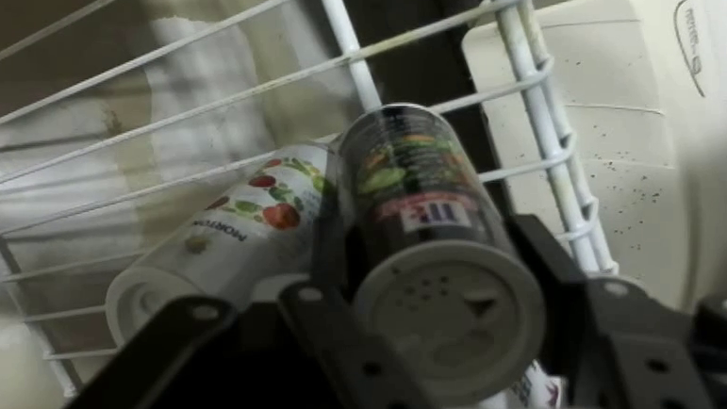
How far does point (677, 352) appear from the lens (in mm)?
105

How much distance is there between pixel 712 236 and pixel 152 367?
45.6 cm

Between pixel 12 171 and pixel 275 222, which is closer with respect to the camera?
pixel 275 222

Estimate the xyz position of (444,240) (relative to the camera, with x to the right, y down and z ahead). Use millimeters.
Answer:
(16, 7, 142)

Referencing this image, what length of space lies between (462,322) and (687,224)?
14.14 inches

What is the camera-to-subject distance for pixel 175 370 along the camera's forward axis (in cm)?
10.2

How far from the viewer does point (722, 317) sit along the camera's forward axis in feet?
0.40

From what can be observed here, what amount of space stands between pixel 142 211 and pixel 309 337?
39.6 cm

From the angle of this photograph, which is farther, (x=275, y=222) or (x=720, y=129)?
(x=720, y=129)

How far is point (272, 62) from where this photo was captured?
2.133 ft

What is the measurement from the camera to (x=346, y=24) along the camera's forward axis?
0.22 meters

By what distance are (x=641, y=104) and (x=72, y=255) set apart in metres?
0.36

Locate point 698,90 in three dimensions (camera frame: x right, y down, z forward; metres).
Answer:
(0.207, -0.071, 0.449)

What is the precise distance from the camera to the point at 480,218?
155 mm

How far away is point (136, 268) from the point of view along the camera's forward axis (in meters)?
0.17

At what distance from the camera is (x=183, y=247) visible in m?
0.18

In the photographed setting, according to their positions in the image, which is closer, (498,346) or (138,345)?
(138,345)
